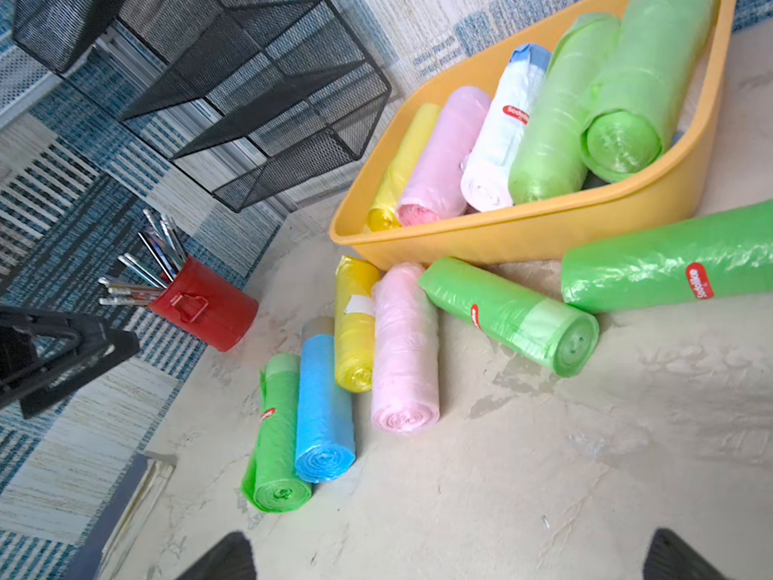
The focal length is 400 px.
Q1. If the green roll seen at column 551, row 332 were knocked straight sideways toward the closer of the photo's left and right edges, which edge would it head for, right or left?
A1. right

Q2. If this photo were flipped vertically, would the green roll seen at column 551, row 332 appear on the left or right side of the gripper?
A2. right

Q3. If a printer prints this photo starting from its top edge, which of the white roll seen at column 491, row 157 or the green roll seen at column 551, row 332 gets printed first?
A3. the white roll

